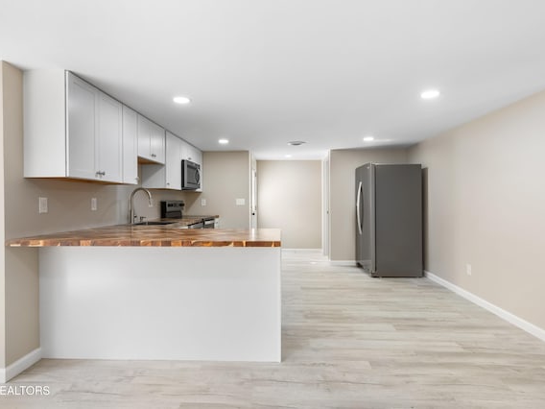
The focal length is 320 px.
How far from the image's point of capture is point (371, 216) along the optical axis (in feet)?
16.6

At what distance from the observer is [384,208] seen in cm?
508

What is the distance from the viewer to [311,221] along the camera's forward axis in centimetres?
774

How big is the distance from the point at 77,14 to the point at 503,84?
9.84 ft

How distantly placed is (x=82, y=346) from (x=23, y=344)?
37cm

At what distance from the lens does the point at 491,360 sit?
8.01 ft

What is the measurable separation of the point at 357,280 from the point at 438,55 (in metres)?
3.51

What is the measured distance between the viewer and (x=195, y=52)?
2.02m

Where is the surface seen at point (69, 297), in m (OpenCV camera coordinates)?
(-1.54, 0.70, 2.45)

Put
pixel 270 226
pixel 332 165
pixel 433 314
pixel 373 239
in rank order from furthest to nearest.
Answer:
pixel 270 226 → pixel 332 165 → pixel 373 239 → pixel 433 314

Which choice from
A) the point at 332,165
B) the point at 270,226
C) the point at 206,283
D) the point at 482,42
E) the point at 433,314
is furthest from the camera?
the point at 270,226

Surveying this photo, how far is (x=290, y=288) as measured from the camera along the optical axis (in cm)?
445

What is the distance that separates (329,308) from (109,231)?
2.37m

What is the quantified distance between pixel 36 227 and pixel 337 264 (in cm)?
479

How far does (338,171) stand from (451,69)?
376cm

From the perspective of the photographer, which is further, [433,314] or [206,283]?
[433,314]

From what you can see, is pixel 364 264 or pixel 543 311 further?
pixel 364 264

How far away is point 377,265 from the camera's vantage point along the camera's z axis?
16.5 ft

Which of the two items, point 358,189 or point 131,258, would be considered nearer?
point 131,258

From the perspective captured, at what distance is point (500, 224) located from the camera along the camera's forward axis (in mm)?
3364

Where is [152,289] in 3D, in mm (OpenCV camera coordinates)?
(-911, 643, 2452)

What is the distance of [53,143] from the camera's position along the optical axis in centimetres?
229

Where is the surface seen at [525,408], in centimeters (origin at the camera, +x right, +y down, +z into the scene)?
(147, 118, 188)
